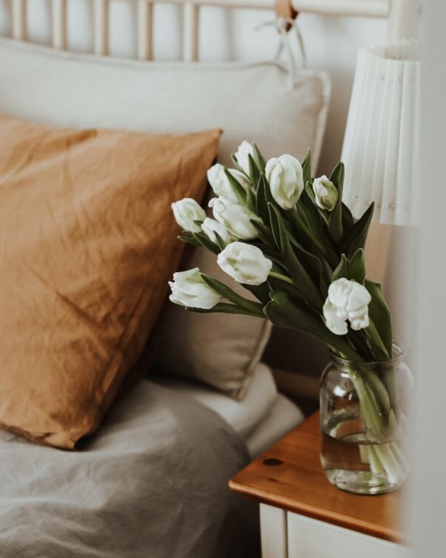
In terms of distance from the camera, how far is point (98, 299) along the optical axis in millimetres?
1237

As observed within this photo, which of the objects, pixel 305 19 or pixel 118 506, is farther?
pixel 305 19

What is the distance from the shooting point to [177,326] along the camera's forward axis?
1.38 meters

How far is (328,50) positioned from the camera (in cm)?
153

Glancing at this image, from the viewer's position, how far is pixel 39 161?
137cm

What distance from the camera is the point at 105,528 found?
1.09 meters

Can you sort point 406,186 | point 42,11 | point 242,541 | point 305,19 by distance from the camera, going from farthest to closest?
point 42,11
point 305,19
point 242,541
point 406,186

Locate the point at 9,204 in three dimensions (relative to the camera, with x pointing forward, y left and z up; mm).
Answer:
(1325, 315, 109)

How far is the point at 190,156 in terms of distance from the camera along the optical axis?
50.8 inches

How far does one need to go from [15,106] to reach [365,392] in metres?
0.89

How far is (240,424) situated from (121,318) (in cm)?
25

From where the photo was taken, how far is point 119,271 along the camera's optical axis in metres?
1.25

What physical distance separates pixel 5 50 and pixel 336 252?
37.6 inches

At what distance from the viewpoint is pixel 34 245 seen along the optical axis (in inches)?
50.2

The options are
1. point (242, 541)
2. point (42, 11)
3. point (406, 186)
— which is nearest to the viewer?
point (406, 186)

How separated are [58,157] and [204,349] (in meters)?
0.36

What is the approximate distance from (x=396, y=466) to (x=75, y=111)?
80 cm

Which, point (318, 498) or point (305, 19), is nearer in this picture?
point (318, 498)

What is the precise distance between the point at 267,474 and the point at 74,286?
363 mm

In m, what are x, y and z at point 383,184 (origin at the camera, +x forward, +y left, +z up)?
(1.06, -0.19, 0.11)

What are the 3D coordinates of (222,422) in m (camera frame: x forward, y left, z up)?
(1.31, 0.00, -0.21)

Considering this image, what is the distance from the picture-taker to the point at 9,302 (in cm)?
125
